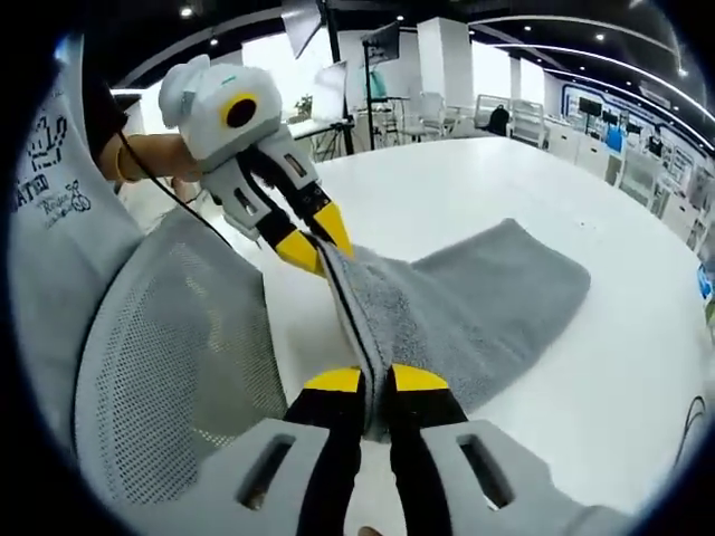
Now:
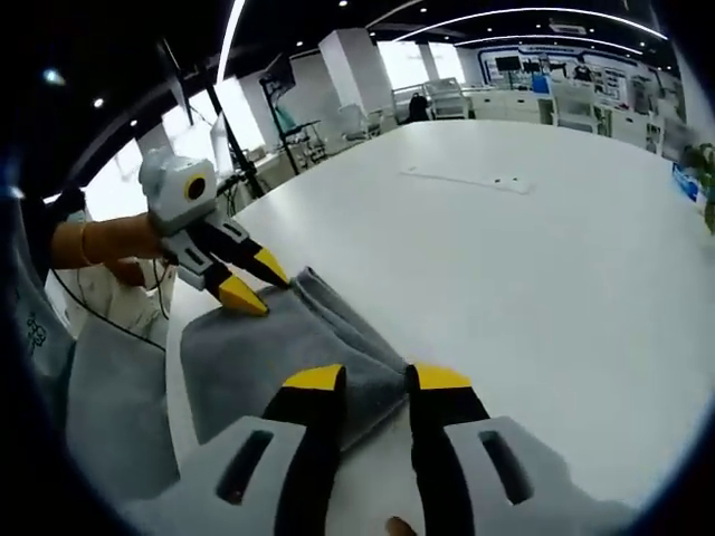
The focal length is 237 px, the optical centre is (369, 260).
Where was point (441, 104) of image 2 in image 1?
[521, 124]
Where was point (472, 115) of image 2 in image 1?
[545, 145]
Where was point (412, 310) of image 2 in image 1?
[538, 291]
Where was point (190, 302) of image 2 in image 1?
hidden
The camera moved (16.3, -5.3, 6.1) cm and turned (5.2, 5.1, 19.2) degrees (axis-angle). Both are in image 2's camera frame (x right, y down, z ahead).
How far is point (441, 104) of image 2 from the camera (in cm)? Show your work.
Same point in image 1: (521, 124)
Lens distortion: too large to triangulate
Depth ≈ 229.8 cm
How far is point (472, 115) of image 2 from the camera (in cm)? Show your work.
Same point in image 1: (545, 145)
Lens distortion: too large to triangulate
Depth ≈ 221.8 cm
